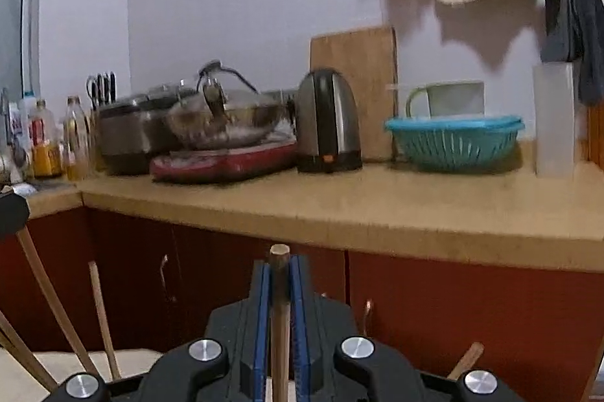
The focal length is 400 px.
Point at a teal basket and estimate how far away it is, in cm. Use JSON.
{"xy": [445, 144], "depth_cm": 71.0}
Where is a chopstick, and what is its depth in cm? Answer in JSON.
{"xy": [107, 334], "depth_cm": 26.9}
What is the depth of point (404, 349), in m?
0.500
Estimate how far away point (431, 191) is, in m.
0.611
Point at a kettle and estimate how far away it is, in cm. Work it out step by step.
Location: (326, 112)
Endpoints: (296, 121), (357, 119)
Apparent span = √((357 - 296)² + (121 - 119)²) = 61 px
True span ≈ 13.5 cm
Depth = focal length × true span / apparent span = 400 × 13.5 / 61 = 88.5 cm
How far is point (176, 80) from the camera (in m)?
1.492
